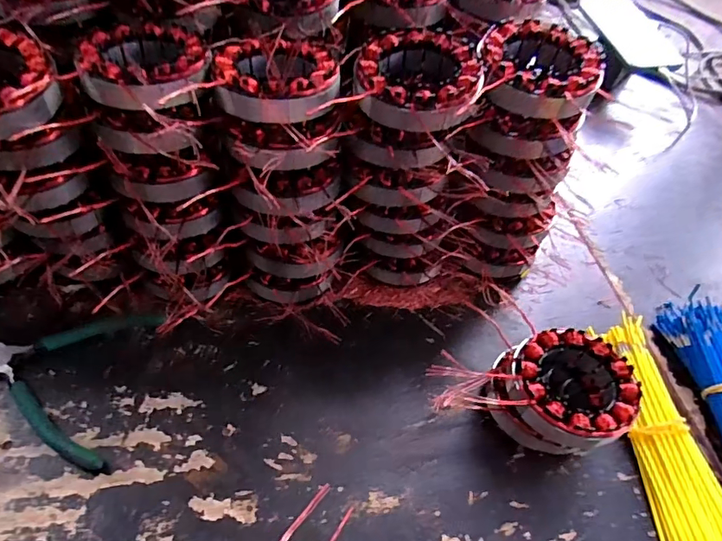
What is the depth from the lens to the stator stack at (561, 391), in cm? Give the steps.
Edge pixels: (481, 391), (642, 392)
Real span across the view ≈ 12.3 cm
Span in pixels = √((642 − 481)² + (392 − 391)²) = 161 px
Focal length ≈ 480 px
Depth = focal length × real span / span in pixels = 480 × 12.3 / 161 = 36.7 cm
